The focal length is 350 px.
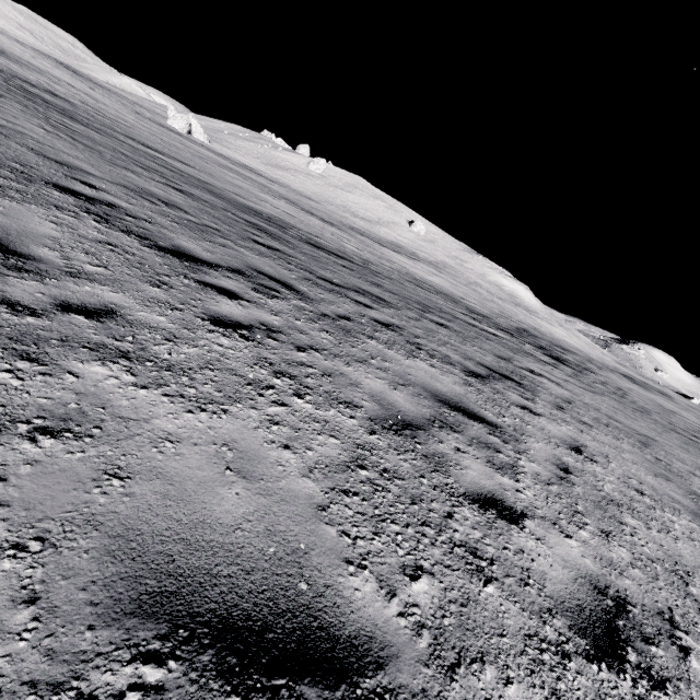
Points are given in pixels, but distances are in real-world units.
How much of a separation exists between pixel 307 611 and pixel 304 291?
5.76 meters

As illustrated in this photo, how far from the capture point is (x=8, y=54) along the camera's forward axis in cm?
2714

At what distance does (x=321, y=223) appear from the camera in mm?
27125

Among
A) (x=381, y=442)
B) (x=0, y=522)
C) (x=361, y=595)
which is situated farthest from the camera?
(x=381, y=442)

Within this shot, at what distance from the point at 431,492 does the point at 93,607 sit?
2.29m

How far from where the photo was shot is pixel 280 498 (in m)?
2.12

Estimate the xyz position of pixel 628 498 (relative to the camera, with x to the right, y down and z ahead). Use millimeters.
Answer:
(3939, 2097, 4953)

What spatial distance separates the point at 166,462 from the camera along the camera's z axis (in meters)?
1.97

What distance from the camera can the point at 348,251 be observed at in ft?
62.1

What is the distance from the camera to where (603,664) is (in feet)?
7.02

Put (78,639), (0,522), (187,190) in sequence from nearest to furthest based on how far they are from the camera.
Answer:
(78,639)
(0,522)
(187,190)

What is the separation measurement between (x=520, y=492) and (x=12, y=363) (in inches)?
168

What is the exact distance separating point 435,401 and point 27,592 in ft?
13.9

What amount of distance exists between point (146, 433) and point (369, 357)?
3454mm

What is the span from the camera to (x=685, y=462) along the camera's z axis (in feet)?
31.4

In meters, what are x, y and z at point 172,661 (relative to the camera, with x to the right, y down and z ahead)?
(-0.63, 1.11, 1.25)

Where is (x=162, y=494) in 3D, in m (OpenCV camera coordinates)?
(-0.96, 0.74, 1.78)

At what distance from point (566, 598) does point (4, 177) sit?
7788 mm

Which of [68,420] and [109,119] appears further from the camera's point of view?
[109,119]

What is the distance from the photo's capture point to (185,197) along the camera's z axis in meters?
10.0

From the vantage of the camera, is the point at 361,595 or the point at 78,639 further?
the point at 361,595

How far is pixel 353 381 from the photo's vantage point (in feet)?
13.6

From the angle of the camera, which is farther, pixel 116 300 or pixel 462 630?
pixel 116 300
